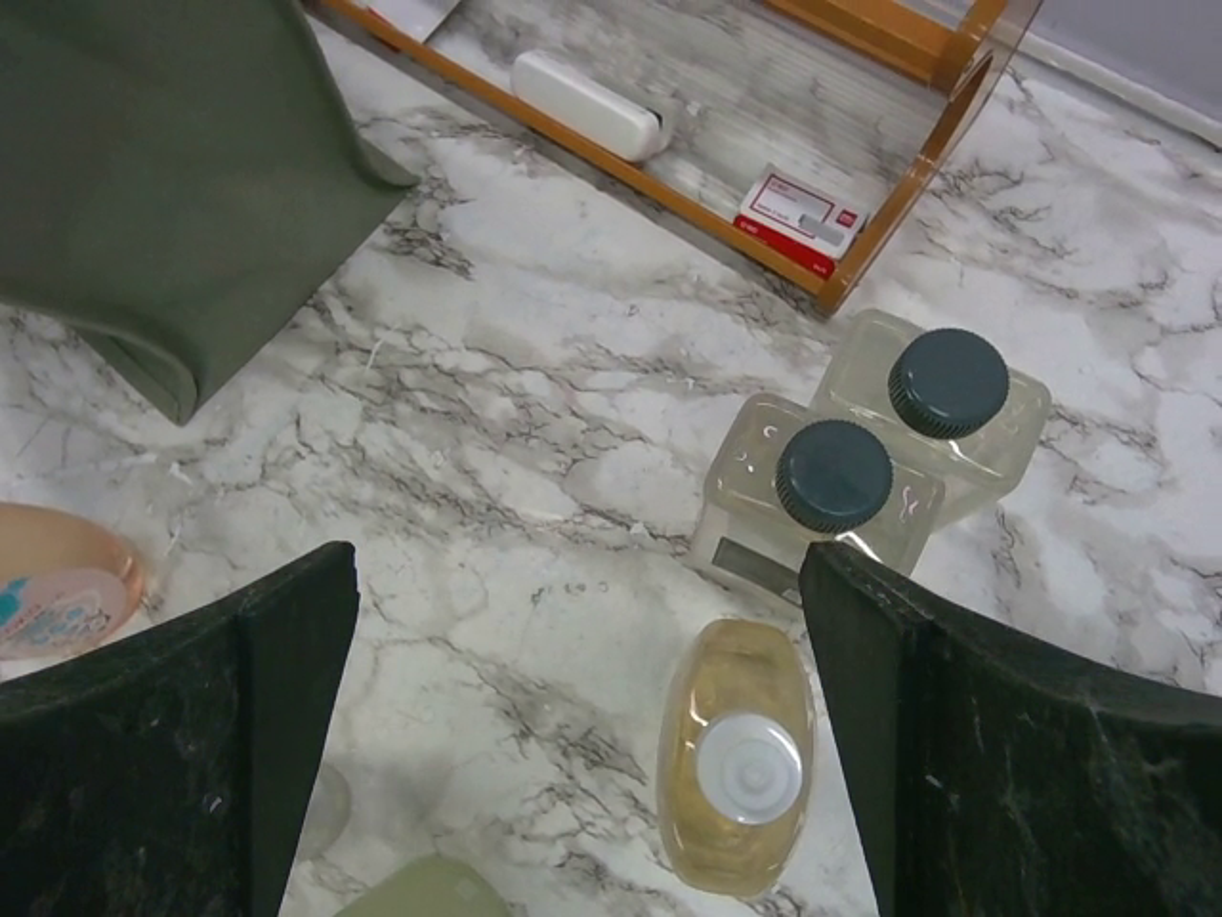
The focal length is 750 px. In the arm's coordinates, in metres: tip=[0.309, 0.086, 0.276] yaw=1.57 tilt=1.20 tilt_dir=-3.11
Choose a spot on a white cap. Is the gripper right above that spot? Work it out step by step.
White cap: pixel (749, 763)
Where the gripper would land: (628, 651)
Error right in the picture ~ 0.039 m
Error up in the picture ~ -0.044 m
Picture right, in the arm's axes = (cos(yaw), sin(yaw)) = (cos(1.57), sin(1.57)) = (0.001, 1.000)
Picture up, in the arm's axes = (-sin(yaw), cos(yaw)) = (-1.000, 0.001)
Move = error right * picture right + error up * picture up = 0.039 * (0.001, 1.000) + (-0.044) * (-1.000, 0.001) = (0.044, 0.039) m
New position = tip + move = (0.309, 0.086) + (0.044, 0.039) = (0.353, 0.125) m
Distance to move = sqrt(0.044**2 + 0.039**2) = 0.059 m
Lined up (within 0.02 m)? 0.059 >= 0.02, so no
